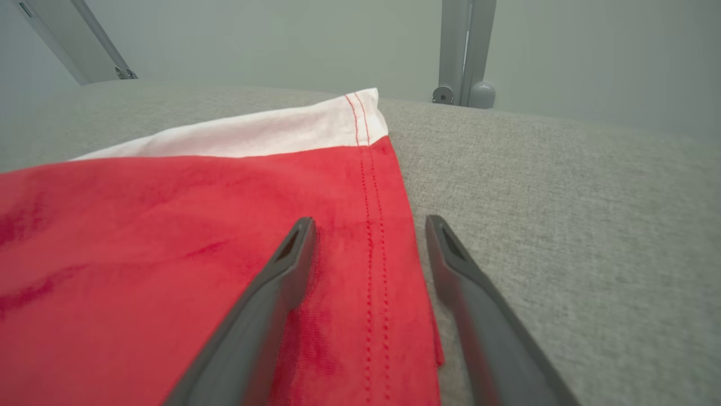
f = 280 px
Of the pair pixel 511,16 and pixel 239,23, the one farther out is pixel 239,23.
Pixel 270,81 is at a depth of fifty-seven centimetres.
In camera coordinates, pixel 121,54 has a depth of seventy-four centimetres.
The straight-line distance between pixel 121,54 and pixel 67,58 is twelve centimetres.
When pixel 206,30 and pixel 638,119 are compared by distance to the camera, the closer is pixel 638,119.
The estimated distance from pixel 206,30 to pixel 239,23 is ten centimetres.
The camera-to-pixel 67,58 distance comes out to sixty-six centimetres.
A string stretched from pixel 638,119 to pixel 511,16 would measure twenty-two centimetres.
